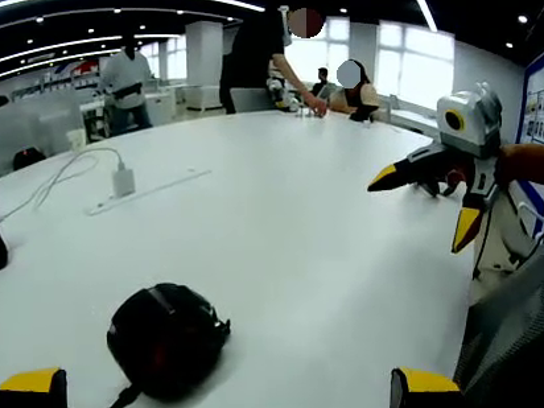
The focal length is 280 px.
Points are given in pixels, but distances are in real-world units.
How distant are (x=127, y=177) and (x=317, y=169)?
1.519 feet

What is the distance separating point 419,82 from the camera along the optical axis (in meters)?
4.25

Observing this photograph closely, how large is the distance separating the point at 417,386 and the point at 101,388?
0.25 m

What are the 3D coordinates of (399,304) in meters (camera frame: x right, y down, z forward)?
(0.165, 0.119, 0.310)

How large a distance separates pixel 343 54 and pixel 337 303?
586.6cm

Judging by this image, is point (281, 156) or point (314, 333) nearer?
point (314, 333)

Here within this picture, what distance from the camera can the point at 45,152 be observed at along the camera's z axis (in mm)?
812

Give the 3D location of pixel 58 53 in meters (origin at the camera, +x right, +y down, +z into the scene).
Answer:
(-4.522, -3.666, 4.213)

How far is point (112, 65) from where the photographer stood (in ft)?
7.56

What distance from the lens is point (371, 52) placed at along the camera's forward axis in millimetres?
4620

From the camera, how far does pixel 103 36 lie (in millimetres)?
4609

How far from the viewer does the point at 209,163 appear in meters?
0.71

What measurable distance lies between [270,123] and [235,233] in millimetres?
958

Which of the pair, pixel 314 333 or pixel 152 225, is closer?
pixel 314 333

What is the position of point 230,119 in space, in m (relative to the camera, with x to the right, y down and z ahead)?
(-0.197, -0.425, 1.339)

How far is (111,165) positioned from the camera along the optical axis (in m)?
0.68

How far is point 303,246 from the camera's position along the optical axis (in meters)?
0.41

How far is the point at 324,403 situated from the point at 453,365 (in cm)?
16.5

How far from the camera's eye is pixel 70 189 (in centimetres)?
54.3

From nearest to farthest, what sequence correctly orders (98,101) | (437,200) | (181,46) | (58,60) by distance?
(437,200)
(98,101)
(58,60)
(181,46)

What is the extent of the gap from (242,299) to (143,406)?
162 mm

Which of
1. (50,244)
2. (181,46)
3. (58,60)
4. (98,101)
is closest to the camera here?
(50,244)

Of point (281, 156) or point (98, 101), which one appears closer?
point (281, 156)
